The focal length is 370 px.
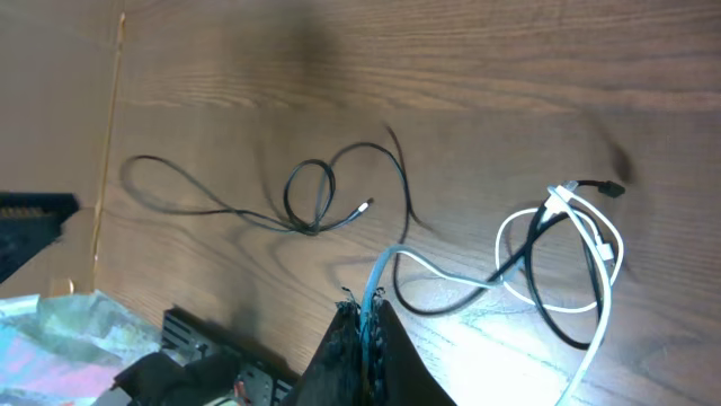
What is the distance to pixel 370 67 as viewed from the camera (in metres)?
0.471

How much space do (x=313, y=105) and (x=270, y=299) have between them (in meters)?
0.296

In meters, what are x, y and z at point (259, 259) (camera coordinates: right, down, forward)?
(-0.152, 0.092, 0.572)

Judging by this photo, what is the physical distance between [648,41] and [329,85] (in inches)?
13.80

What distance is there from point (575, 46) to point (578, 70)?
23 millimetres

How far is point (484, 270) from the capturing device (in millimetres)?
384

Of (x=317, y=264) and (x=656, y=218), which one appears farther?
(x=317, y=264)

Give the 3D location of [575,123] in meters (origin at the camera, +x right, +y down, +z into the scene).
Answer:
(0.206, -0.073, 0.343)

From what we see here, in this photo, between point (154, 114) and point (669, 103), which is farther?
point (154, 114)

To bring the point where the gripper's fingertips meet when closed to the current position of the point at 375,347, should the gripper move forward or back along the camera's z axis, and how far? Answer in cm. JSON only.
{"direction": "back", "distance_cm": 2.3}

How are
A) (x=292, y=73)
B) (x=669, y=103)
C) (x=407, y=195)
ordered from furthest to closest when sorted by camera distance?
1. (x=292, y=73)
2. (x=407, y=195)
3. (x=669, y=103)

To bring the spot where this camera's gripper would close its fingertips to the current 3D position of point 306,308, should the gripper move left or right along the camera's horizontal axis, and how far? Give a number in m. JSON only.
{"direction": "left", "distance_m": 0.070}

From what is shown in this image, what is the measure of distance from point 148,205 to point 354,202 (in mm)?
520

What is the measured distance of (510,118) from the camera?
1.230 ft

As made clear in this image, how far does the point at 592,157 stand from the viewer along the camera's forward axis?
335 millimetres

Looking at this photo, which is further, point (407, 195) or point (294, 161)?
point (294, 161)

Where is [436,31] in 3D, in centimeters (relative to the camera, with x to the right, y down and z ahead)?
(9.2, -19.7, 42.3)

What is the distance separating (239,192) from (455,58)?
1.279 ft

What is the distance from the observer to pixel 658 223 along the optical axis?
0.307m

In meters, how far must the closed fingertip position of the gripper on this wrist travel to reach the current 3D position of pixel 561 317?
0.325

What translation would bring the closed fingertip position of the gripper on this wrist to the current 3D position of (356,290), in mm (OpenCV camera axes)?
(0, 80, 377)

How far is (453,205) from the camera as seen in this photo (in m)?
0.406

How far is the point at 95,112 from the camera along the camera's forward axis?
845 millimetres

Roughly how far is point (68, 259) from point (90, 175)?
0.205 m

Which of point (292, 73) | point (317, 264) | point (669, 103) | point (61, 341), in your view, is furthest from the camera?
point (61, 341)

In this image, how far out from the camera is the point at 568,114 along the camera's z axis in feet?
1.138

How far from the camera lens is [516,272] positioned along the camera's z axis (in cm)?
36.7
